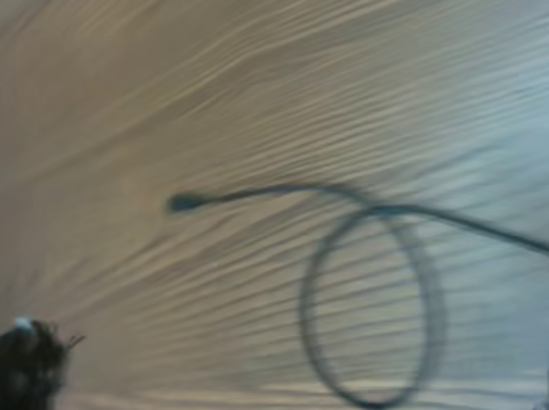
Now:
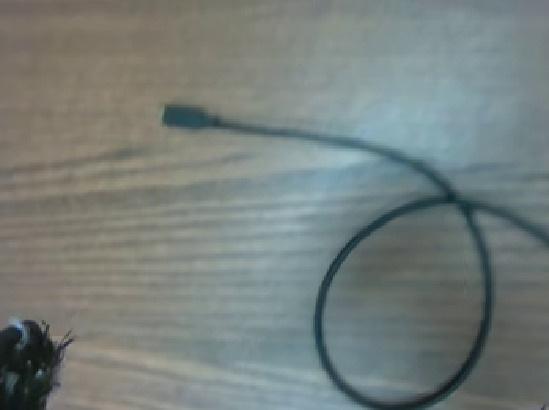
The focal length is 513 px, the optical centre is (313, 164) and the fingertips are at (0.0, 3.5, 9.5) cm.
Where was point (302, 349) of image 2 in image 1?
[302, 366]
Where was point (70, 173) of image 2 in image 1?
[131, 266]
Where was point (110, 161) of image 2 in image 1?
[151, 249]
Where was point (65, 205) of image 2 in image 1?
[134, 289]
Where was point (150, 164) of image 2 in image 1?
[173, 244]
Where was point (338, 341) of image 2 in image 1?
[328, 354]
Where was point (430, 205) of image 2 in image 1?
[357, 220]
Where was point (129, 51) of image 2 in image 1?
[142, 165]
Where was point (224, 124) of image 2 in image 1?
[205, 201]
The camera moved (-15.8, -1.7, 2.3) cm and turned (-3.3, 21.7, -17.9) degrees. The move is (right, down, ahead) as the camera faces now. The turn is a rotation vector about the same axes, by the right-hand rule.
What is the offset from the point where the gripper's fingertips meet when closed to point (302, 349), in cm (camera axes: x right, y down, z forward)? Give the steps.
Same point in image 1: (302, 366)
Lens distortion: small
With the camera's turn undone = (302, 366) rotated by (3.3, -21.7, 17.9) degrees = (36, 306)
Disparity in x = 36 - 302 = -266 px
Pixels from centre = 36 - 313 = -277 px
Depth = (focal length × move right - pixels from centre × move ahead) / disparity = (513 × (-15.8) - (-277) × 2.3) / (-266) = (-8105.4 - (-637.1)) / (-266) = -7468.3 / (-266) = 28.1 cm
Right of the camera = (x - centre x) × depth / focal length = (302 - 313) × 28.1 / 513 = -0.6 cm
Down from the camera = (y - centre y) × depth / focal length = (349 - 164) × 28.1 / 513 = 10.1 cm
Offset = (right, down, depth) - fingertips = (-0.6, 10.1, 28.1) - (0.0, 3.5, 9.5) = (-0.6, 6.6, 18.6) cm
Would closing now pinch that exact spot? no
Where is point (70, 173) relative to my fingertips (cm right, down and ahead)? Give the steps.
Same point in image 1: (131, 266)
Lens distortion: small
With the camera's turn undone = (131, 266) rotated by (3.3, -21.7, 17.9) degrees = (-157, 147)
Disparity in x = -157 - 70 = -227 px
Pixels from centre = -157 - 313 = -470 px
Depth = (focal length × move right - pixels from centre × move ahead) / disparity = (513 × (-15.8) - (-470) × 2.3) / (-227) = (-8105.4 - (-1081)) / (-227) = -7024.4 / (-227) = 30.9 cm
Right of the camera = (x - centre x) × depth / focal length = (70 - 313) × 30.9 / 513 = -14.6 cm
Down from the camera = (y - centre y) × depth / focal length = (173 - 164) × 30.9 / 513 = 0.5 cm
Offset = (right, down, depth) - fingertips = (-14.6, 0.5, 30.9) - (0.0, 3.5, 9.5) = (-14.6, -3.0, 21.4) cm
Would closing now pinch that exact spot? no
